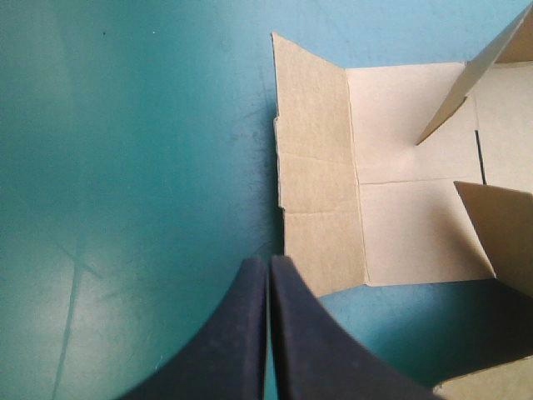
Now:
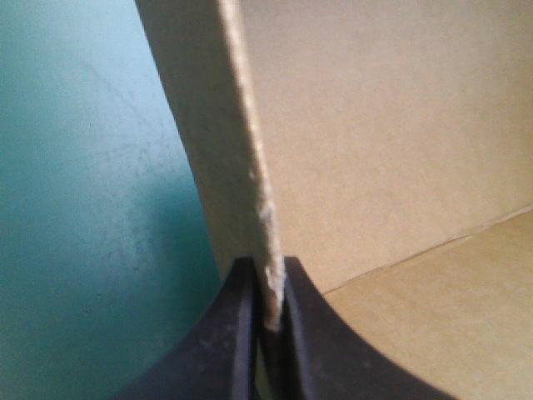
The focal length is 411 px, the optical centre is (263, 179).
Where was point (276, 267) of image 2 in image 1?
moved
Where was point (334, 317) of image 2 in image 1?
on the gripper
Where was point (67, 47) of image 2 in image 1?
out of view
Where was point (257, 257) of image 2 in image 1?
on the gripper
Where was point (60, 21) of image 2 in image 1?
out of view
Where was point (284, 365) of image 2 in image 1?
on the gripper
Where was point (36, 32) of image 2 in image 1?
out of view
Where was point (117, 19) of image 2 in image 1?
out of view
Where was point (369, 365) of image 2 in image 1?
on the gripper
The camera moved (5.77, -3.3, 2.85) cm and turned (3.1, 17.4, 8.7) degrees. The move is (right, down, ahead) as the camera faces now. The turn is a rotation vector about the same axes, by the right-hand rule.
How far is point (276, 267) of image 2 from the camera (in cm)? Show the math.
Match in image 1: it moved, so can't triangulate
Depth: about 9.8 cm
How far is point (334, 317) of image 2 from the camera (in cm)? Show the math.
Match in image 1: it moves with the camera, so can't triangulate
Depth: about 8.4 cm
